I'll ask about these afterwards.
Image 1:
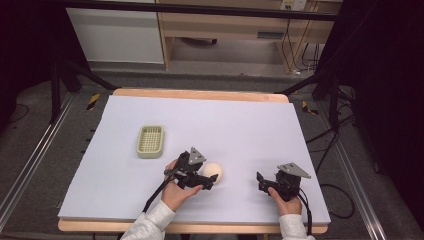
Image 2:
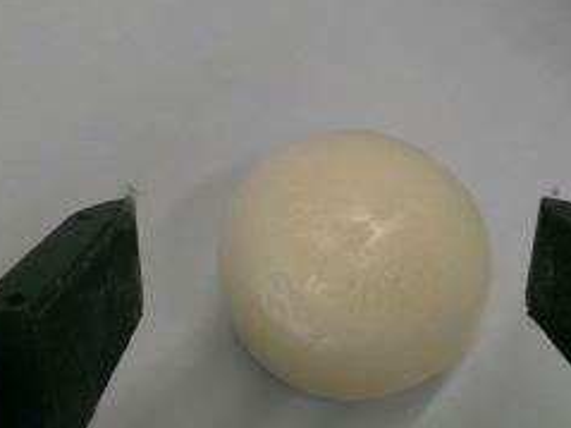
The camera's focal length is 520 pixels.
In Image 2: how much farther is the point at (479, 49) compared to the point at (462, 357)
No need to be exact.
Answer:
62 mm
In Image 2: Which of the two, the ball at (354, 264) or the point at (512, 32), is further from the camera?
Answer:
the point at (512, 32)
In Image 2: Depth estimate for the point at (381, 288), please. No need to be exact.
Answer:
114 mm
